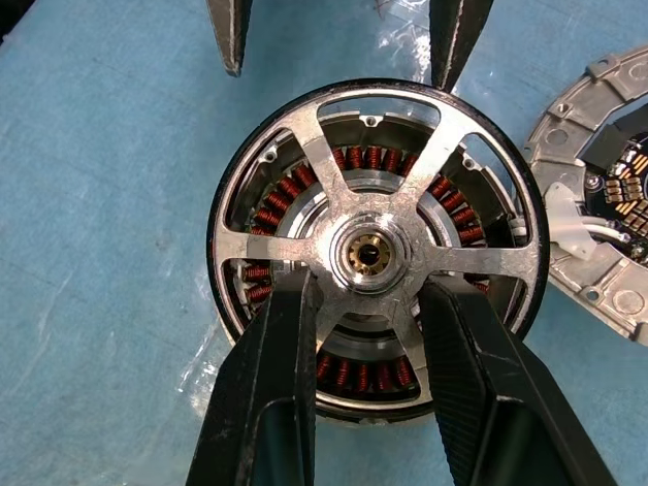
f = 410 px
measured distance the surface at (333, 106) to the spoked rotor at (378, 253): 41 mm
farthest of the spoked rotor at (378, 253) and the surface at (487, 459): The spoked rotor at (378, 253)
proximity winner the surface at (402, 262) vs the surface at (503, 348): The surface at (503, 348)
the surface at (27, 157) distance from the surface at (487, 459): 183 mm
